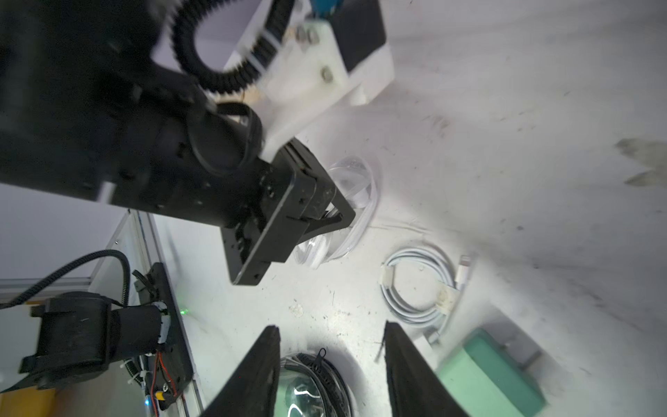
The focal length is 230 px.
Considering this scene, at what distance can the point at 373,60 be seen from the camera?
12.3cm

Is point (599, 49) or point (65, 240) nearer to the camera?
point (599, 49)

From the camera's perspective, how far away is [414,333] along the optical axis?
184mm

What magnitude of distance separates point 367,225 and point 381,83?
4.86 inches

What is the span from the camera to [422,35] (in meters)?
0.235

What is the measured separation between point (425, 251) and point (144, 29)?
0.639 feet

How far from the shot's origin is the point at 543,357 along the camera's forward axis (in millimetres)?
145

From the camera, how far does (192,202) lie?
0.354ft

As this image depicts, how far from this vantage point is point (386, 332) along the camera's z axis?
9.4 centimetres

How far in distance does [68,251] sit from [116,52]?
0.703 meters

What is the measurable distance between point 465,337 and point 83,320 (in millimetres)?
395

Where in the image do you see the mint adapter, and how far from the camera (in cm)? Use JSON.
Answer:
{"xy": [490, 375], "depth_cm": 13.6}

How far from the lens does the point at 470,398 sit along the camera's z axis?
0.457 ft

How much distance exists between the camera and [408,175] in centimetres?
21.3

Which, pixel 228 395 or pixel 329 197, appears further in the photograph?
pixel 329 197

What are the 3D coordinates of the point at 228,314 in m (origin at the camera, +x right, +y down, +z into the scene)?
(-0.129, 0.132, 0.299)

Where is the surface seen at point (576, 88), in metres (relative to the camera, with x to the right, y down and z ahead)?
(0.173, -0.075, 0.163)

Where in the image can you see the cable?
(419, 285)

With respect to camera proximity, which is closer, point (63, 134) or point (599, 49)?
point (63, 134)
